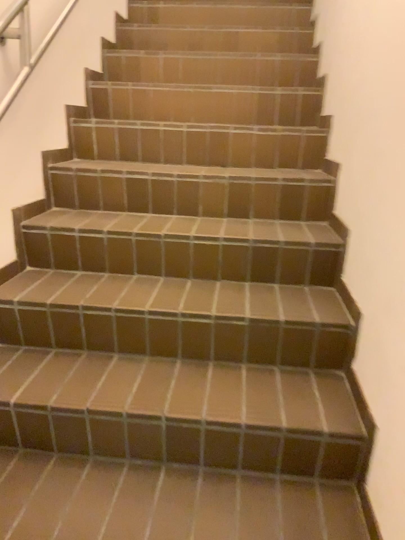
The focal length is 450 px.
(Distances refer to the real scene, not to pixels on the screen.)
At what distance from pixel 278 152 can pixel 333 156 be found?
25 centimetres

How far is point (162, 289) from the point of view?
158 cm

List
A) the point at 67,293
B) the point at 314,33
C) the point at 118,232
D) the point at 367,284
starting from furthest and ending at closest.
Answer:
1. the point at 314,33
2. the point at 118,232
3. the point at 67,293
4. the point at 367,284

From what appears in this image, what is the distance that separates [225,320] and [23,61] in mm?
1129

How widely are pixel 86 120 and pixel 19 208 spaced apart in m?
0.67

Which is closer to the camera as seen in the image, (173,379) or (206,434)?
(206,434)

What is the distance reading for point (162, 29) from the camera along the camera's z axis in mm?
2654

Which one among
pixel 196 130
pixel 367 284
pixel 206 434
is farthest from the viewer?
pixel 196 130

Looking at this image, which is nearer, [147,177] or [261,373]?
[261,373]

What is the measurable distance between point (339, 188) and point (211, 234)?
1.82ft

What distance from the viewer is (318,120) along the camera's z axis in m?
2.19

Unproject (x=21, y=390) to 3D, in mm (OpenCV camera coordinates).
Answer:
(-520, 363, 1301)

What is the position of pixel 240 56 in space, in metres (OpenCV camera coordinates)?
(0.21, -1.14, 2.49)

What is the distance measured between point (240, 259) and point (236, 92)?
1.11 meters

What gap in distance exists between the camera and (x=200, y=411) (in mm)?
1229

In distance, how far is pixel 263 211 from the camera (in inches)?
72.1

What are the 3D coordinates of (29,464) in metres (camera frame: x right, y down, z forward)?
(-0.48, 0.56, 1.26)

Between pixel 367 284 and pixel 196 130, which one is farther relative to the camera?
pixel 196 130

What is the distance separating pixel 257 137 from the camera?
2.04 meters

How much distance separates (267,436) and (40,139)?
1.34 metres

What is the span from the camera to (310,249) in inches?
61.3

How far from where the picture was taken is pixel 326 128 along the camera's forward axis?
2.10 meters

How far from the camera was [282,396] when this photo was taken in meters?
1.32
